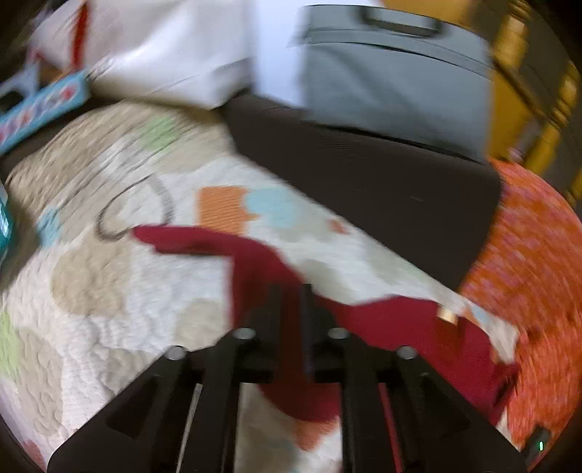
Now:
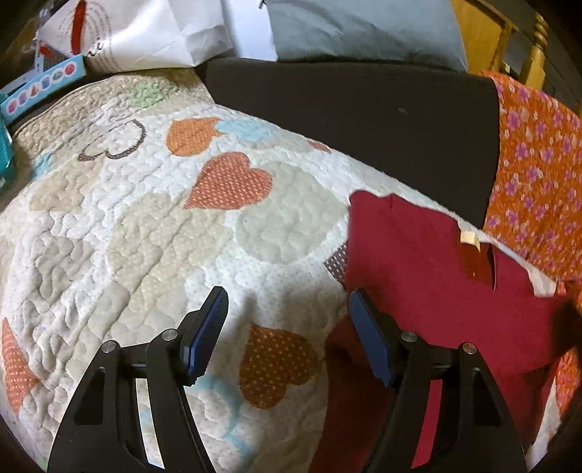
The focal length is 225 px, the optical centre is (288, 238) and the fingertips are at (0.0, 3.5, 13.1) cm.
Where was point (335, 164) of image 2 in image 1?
[354, 253]
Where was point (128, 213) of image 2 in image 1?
[183, 321]
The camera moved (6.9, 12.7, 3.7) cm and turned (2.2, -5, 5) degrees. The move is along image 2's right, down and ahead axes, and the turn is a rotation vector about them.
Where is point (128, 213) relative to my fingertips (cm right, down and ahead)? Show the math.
Same point in image 1: (183, 321)
Lens distortion: too large to triangulate
Estimated depth: about 17.3 cm
Right of the camera: about -15.2 cm
Down from the camera: about -2.4 cm
Offset = (right, down, depth) - fingertips = (-15.2, -2.4, 17.3) - (0.0, 3.5, 13.1) = (-15.2, -5.9, 4.2) cm
Between the fingers? no
